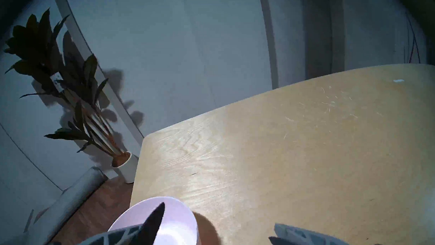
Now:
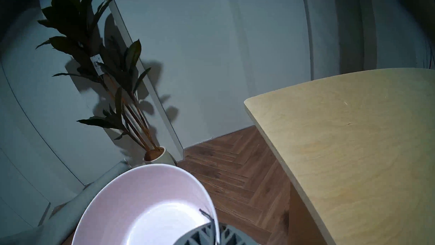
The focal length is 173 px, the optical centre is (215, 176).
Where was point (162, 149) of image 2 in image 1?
[128, 154]
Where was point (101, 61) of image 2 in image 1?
[61, 78]
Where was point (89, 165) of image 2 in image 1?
[64, 171]
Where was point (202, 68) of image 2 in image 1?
[161, 73]
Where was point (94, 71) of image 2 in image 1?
[55, 89]
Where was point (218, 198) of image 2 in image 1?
hidden
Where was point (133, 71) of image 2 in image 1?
[92, 83]
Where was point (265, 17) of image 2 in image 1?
[218, 19]
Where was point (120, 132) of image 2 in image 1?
[85, 142]
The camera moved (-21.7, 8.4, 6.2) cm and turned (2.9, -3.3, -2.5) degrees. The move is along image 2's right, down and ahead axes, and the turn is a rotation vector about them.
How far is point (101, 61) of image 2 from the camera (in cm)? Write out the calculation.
Match in image 1: (61, 78)
Lens distortion: too large to triangulate
Depth ~ 93.6 cm
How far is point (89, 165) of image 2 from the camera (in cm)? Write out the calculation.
Match in image 1: (64, 171)
Lens distortion: too large to triangulate
Depth ~ 176.0 cm
